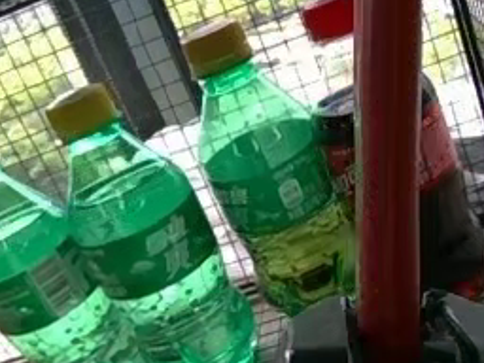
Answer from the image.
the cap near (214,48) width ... 1.1 inches
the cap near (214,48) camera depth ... 13.3 inches
